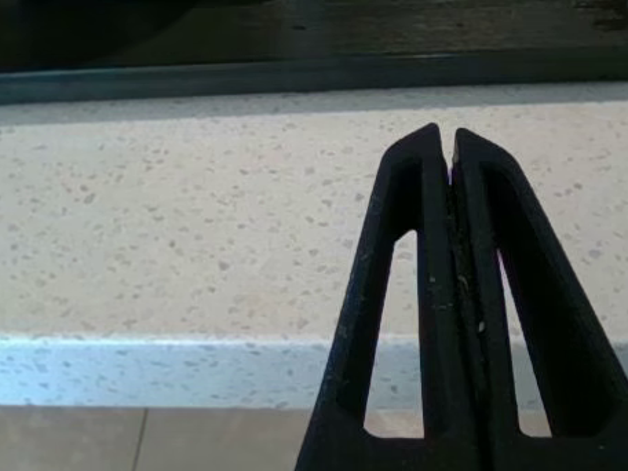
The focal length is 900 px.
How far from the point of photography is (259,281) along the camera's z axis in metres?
0.307

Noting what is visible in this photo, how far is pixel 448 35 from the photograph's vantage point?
39.4cm

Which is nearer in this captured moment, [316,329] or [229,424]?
[316,329]

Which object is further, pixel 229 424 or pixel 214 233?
pixel 229 424

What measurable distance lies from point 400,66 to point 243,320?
13.2 cm

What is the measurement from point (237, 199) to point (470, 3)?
0.517 feet

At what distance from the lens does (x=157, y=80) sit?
1.222ft

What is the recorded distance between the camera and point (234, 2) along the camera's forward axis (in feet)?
1.382

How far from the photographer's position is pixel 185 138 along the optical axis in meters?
0.360

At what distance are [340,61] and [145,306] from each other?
5.12 inches

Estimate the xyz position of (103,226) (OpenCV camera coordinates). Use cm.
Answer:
(-7.4, -0.4, 33.0)

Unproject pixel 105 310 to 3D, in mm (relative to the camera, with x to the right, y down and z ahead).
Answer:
(-67, 24, 303)

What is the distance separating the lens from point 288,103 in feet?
1.217

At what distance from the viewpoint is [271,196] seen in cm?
33.4

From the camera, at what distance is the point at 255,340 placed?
29.1 cm

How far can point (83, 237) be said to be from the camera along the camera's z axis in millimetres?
326

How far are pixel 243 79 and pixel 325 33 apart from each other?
0.173 feet

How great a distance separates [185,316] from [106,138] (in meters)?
0.099

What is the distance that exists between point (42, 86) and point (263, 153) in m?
0.097

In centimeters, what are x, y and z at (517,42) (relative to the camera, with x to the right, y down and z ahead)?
(9.1, -8.6, 38.9)
